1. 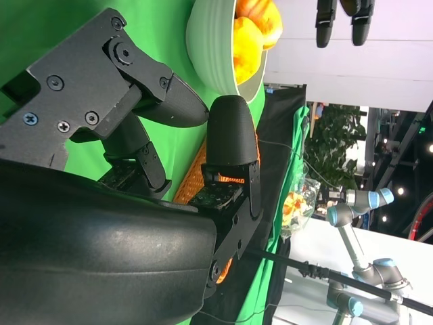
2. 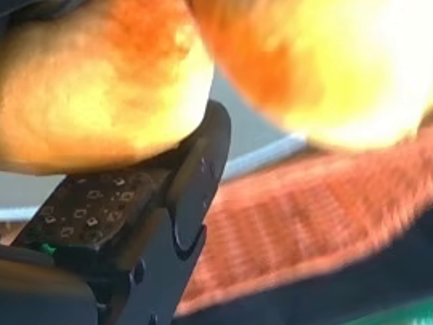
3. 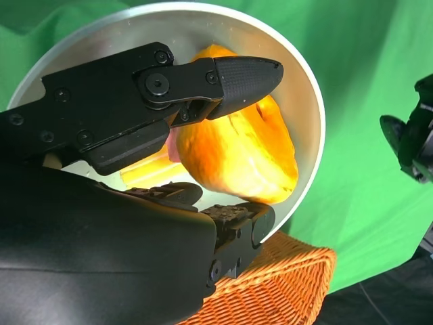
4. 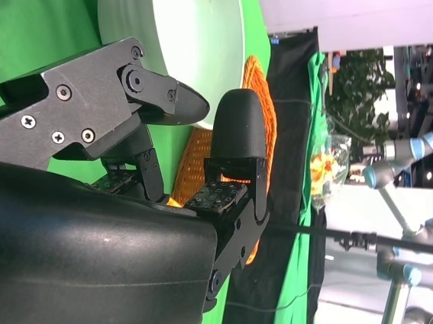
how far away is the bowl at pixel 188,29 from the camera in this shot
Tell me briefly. About 0.34 m.
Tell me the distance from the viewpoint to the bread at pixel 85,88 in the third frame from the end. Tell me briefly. About 0.10 m.
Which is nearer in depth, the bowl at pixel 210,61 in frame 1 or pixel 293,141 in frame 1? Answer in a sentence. It looks like the bowl at pixel 210,61 in frame 1 is nearer.
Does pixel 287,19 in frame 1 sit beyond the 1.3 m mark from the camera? Yes.
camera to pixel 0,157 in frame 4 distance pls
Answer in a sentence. I'd estimate 0.08 m.
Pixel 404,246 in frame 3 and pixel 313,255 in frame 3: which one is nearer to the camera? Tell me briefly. Pixel 313,255 in frame 3, by the look of it.
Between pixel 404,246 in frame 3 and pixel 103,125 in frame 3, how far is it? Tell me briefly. About 0.67 m apart.
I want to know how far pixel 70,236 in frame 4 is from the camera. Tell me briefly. 0.07 m.
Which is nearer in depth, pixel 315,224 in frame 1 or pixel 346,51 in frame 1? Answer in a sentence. Pixel 315,224 in frame 1 is closer to the camera.
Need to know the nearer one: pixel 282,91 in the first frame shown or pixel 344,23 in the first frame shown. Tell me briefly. Pixel 282,91 in the first frame shown, I think.
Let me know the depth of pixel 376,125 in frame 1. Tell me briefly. Looks like 5.30 m.
